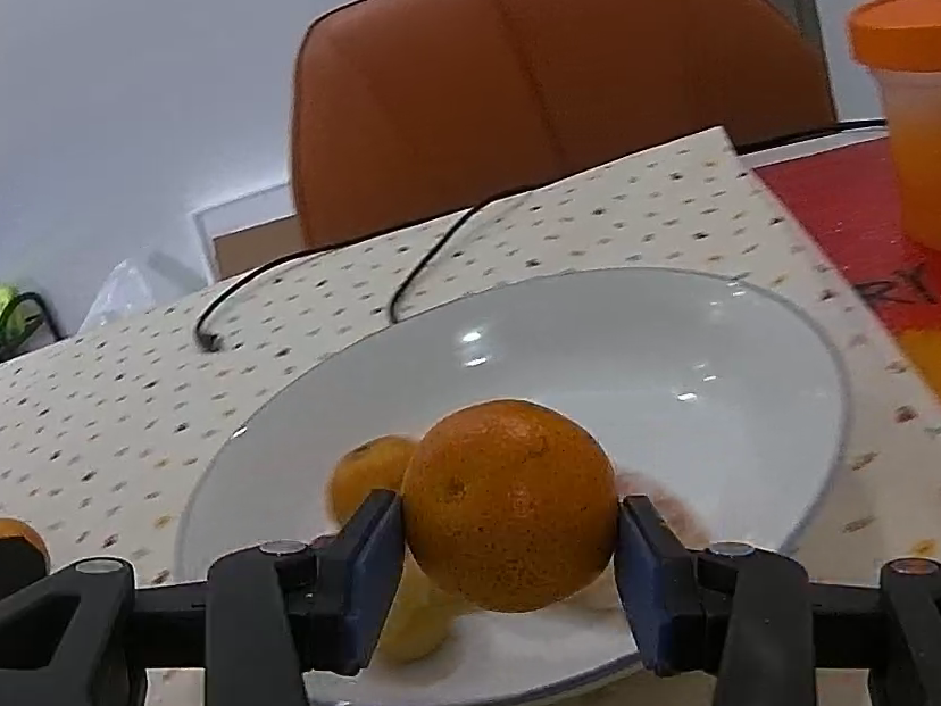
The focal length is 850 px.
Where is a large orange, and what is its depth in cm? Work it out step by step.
Pixel: (505, 488)
Edge pixels: (404, 505), (616, 505)
Span in pixels = 616 - 404 = 212 px
True span: about 3.3 cm
Distance = focal length * true span / span in pixels = 850 * 3.3 / 212 = 13.2 cm
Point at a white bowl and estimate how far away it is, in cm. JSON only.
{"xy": [707, 384], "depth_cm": 28.0}
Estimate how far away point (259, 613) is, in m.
0.081
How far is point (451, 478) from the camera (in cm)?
12.8
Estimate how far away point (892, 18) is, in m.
0.322
